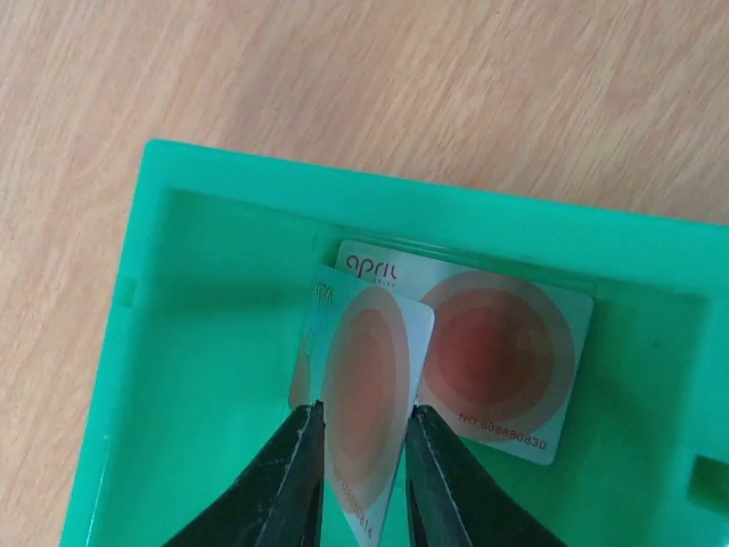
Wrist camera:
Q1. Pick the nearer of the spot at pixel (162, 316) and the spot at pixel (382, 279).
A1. the spot at pixel (162, 316)

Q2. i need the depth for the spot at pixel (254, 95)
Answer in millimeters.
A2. roughly 185 mm

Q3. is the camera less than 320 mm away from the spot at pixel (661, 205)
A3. yes

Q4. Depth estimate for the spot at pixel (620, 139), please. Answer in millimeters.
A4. roughly 135 mm

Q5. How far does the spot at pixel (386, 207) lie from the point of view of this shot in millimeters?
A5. roughly 78 mm

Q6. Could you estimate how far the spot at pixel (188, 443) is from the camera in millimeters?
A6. roughly 120 mm

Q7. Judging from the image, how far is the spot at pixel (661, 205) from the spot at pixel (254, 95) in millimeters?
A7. roughly 153 mm

